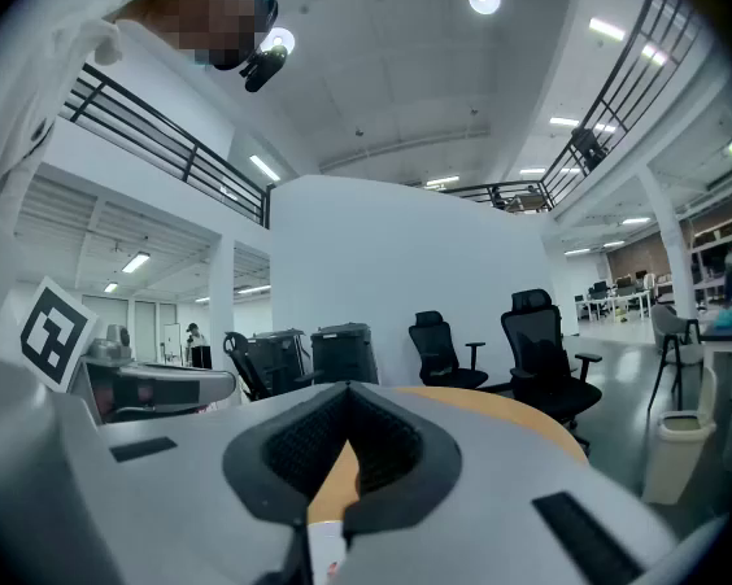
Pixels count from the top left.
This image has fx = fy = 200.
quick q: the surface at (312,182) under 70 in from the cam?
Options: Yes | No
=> No
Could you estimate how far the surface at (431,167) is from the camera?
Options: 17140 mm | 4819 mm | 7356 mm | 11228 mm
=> 4819 mm
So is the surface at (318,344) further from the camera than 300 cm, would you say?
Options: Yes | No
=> No
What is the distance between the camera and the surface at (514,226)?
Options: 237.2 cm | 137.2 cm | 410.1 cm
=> 237.2 cm
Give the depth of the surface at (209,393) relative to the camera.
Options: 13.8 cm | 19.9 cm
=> 13.8 cm
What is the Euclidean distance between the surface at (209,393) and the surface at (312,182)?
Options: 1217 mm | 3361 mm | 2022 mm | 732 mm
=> 3361 mm
